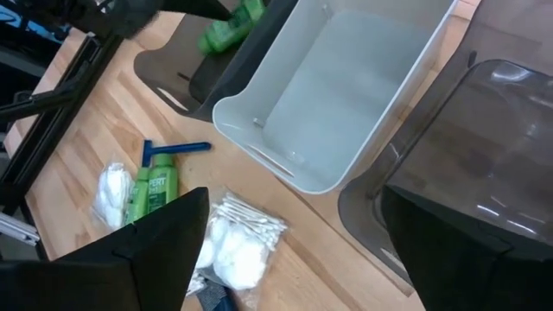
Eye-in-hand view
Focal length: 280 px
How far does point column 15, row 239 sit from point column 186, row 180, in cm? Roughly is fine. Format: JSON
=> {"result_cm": 39}
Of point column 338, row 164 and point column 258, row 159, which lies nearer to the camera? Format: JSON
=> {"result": "point column 258, row 159"}
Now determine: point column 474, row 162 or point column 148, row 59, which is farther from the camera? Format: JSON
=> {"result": "point column 148, row 59"}
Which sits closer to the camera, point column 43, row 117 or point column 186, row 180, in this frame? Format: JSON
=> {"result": "point column 186, row 180"}
